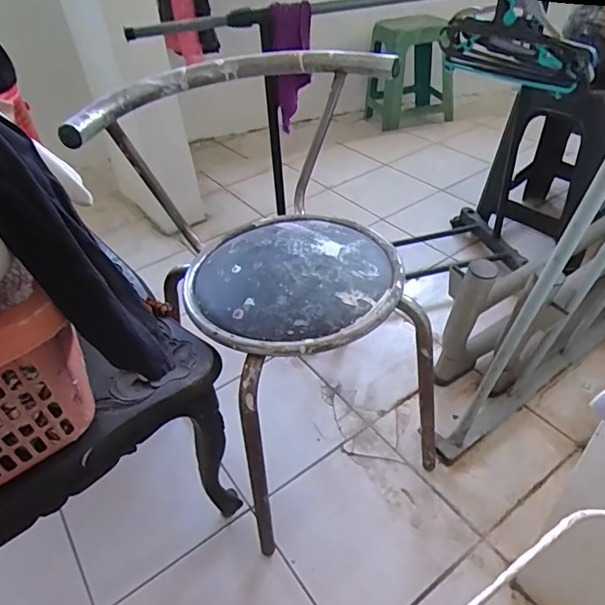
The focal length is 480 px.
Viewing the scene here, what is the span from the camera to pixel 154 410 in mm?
597

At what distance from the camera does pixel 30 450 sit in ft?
1.672

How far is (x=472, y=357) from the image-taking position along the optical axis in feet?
3.781

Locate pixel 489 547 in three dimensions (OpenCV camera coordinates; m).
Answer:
(0.334, 0.438, 0.857)

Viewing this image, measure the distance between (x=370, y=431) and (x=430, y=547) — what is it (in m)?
0.260

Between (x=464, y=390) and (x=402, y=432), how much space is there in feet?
0.661

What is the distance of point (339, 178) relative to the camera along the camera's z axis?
1.987m

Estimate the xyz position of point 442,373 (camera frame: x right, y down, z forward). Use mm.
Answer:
(319, 162, 1097)

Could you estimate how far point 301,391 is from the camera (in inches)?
45.10

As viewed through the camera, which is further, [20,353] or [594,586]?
[594,586]

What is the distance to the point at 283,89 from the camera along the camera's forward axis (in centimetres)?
101.4

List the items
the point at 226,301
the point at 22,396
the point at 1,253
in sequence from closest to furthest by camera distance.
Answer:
1. the point at 1,253
2. the point at 22,396
3. the point at 226,301

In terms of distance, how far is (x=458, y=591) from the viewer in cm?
80.3

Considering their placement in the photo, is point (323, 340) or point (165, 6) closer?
point (323, 340)

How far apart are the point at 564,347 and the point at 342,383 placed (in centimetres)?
53.3

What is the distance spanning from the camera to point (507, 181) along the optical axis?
53.89 inches

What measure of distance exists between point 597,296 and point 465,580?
24.51 inches

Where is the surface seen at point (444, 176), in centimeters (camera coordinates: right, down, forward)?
(60.4, -53.7, 204.6)

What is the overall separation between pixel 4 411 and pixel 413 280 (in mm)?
1187

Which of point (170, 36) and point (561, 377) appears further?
point (170, 36)

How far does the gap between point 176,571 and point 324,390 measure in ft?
1.585

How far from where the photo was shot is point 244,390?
0.627 metres

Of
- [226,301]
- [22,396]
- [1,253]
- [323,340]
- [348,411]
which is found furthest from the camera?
[348,411]
